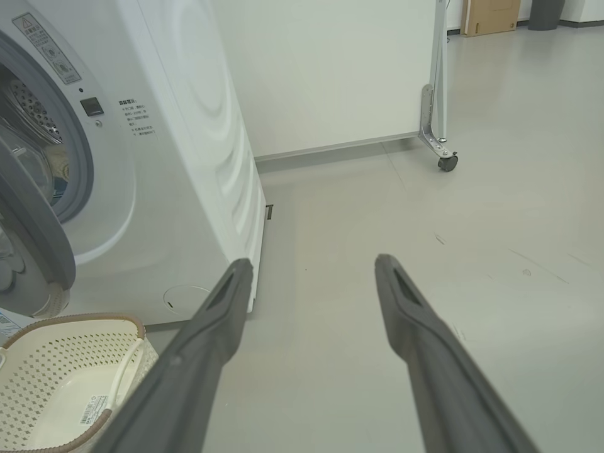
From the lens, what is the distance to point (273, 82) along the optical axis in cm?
98.3

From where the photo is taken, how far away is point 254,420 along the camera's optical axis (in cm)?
52.1

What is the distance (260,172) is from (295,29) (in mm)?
506

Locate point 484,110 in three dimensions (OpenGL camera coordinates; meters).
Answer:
(0.803, 0.512, -1.338)

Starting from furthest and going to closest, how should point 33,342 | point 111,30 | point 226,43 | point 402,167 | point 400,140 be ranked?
1. point 400,140
2. point 402,167
3. point 226,43
4. point 33,342
5. point 111,30

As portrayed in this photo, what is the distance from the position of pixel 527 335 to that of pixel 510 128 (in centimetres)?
94.1

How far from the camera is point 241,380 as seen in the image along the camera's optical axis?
1.901ft

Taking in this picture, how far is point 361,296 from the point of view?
2.232 ft

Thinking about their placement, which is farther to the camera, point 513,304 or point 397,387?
point 513,304

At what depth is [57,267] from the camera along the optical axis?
0.339m

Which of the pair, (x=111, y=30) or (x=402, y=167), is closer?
(x=111, y=30)

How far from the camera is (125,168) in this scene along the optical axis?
0.458 meters

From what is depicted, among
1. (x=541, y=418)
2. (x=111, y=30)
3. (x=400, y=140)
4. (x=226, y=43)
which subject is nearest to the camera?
(x=111, y=30)

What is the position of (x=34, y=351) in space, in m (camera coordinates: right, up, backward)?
(-0.504, -0.235, -0.591)

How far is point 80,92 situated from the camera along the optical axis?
393 millimetres

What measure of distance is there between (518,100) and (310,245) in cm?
125.7

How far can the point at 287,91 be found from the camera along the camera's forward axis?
1000 mm

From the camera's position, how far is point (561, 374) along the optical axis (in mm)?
483

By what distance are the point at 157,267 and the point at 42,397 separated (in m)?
0.352

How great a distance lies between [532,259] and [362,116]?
0.674 meters

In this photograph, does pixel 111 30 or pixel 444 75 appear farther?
pixel 444 75

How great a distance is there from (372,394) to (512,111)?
4.401ft

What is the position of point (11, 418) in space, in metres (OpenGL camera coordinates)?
(-0.509, -0.335, -0.538)
